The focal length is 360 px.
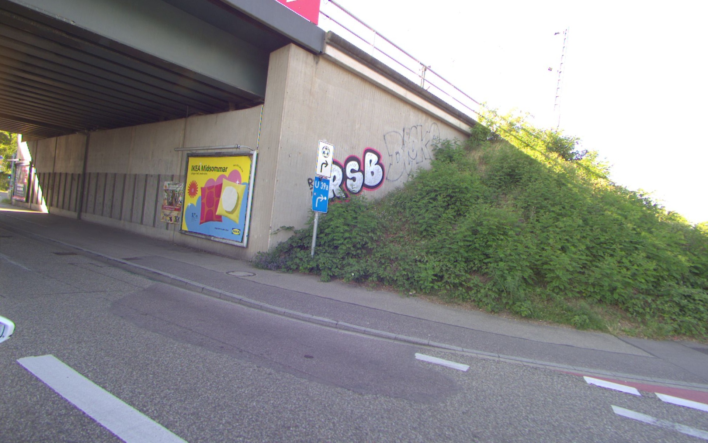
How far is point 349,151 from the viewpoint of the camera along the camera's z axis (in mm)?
12068

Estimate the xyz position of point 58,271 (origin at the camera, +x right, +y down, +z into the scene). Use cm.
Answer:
(-616, 80, 753)

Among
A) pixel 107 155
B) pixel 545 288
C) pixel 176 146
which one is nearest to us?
pixel 545 288

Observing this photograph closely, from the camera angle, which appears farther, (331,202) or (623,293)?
(331,202)

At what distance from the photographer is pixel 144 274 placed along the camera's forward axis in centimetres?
817

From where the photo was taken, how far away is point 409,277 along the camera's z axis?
8405 millimetres

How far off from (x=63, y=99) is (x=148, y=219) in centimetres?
565

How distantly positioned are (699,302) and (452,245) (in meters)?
5.21

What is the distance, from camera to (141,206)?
1510 cm

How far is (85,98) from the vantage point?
46.1ft

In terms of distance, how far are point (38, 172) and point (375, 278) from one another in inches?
1068

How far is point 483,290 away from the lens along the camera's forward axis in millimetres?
7888

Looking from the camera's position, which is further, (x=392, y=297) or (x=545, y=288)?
(x=545, y=288)

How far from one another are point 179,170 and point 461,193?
1015cm

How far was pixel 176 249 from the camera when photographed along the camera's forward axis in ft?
39.6

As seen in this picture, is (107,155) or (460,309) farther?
(107,155)

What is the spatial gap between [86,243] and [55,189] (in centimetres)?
1473

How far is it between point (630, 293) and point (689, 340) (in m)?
1.21

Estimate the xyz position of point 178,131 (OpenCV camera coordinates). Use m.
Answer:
(-6.62, -3.59, 13.60)

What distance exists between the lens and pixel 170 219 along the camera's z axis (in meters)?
13.5

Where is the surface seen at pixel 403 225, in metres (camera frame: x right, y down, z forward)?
(1.45, -0.18, 11.11)

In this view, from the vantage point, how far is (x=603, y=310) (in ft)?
25.2

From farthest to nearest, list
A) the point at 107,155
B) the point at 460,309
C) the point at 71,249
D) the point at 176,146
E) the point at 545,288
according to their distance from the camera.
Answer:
the point at 107,155
the point at 176,146
the point at 71,249
the point at 545,288
the point at 460,309
